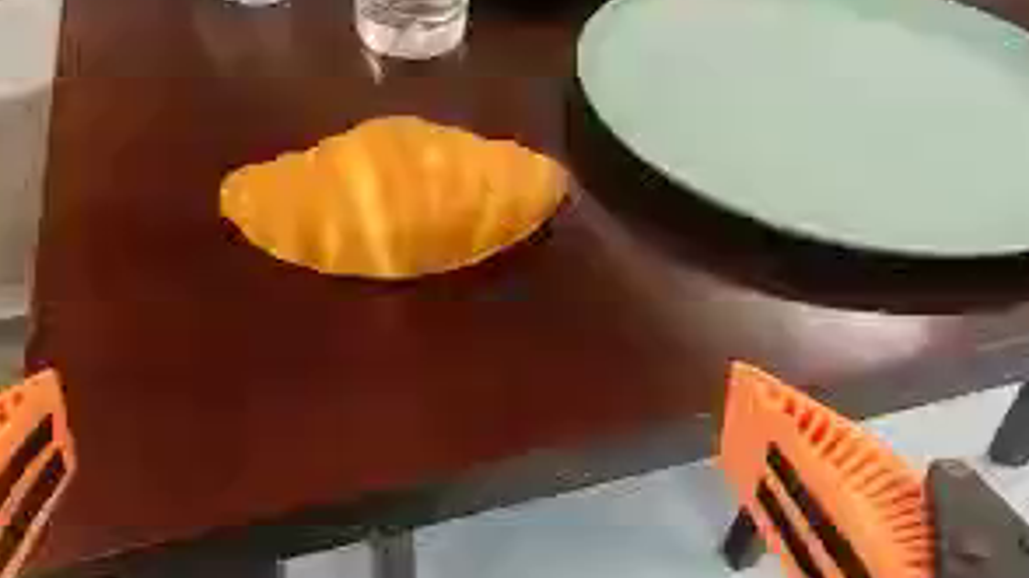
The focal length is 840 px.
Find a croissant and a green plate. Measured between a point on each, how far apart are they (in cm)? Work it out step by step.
Croissant: pixel (404, 197), depth ≈ 32.3 cm
Green plate: pixel (838, 110), depth ≈ 41.8 cm
Gap across the image ≈ 22.3 cm
Depth gap = 41.8 - 32.3 = 9.5 cm
Straight-line distance = sqrt(gap across the image^2 + depth gap^2) = sqrt(22.3^2 + 9.5^2) = 24.2 cm
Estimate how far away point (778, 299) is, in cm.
32.9
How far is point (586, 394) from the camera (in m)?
0.296
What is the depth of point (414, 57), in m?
0.469
